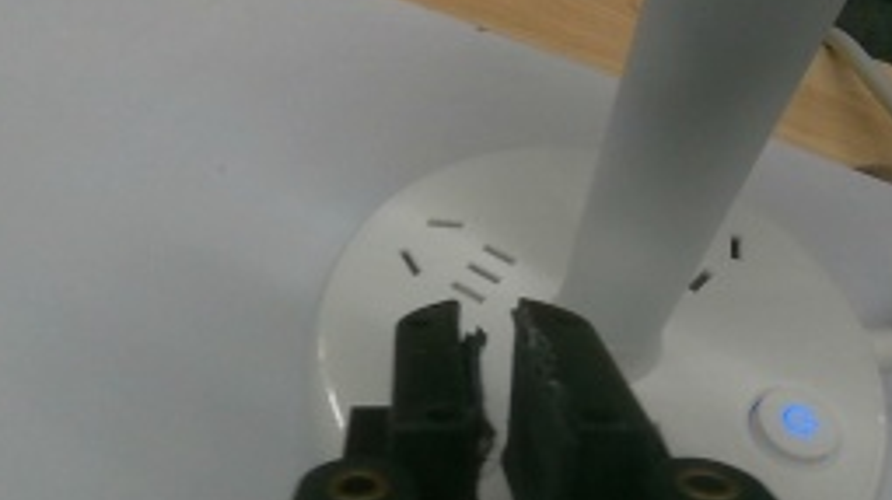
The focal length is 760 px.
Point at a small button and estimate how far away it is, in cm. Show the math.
Position in the image: (795, 424)
Edges: (753, 424), (837, 424)
Size in pixels = 837 - 753 = 84 px
Actual size ≈ 1.7 cm
Distance = focal length · actual size / size in pixels = 760 · 1.7 / 84 = 15.4 cm
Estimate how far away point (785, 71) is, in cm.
9.4
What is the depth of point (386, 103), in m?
0.24
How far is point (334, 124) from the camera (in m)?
0.23
